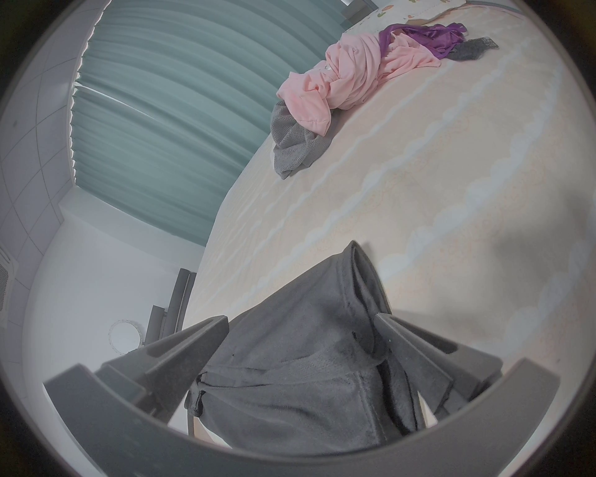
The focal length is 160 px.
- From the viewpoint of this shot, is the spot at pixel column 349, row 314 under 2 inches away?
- No
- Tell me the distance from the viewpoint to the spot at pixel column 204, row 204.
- Depth: 1863 millimetres.
